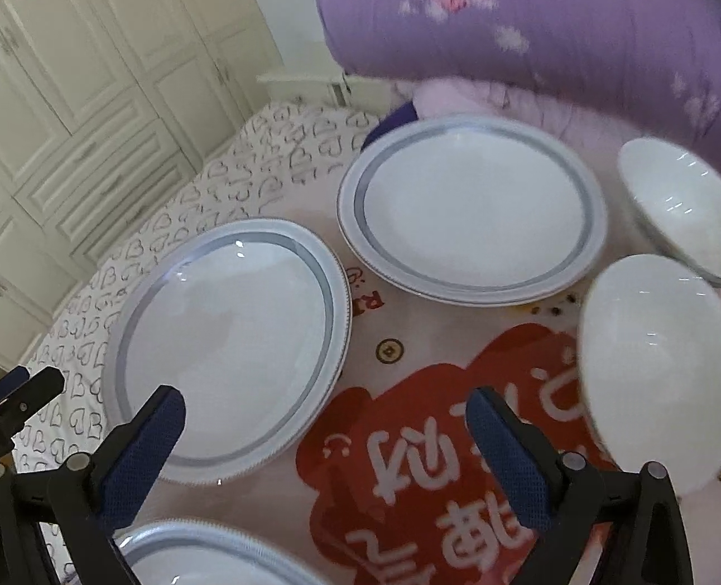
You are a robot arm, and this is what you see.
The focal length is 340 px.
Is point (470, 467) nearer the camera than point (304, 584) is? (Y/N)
N

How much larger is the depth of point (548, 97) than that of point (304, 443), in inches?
Just about 9.3 in.

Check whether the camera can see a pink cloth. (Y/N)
Y

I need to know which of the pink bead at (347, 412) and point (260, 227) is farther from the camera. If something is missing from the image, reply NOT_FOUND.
NOT_FOUND

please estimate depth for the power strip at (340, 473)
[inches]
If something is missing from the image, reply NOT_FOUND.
NOT_FOUND

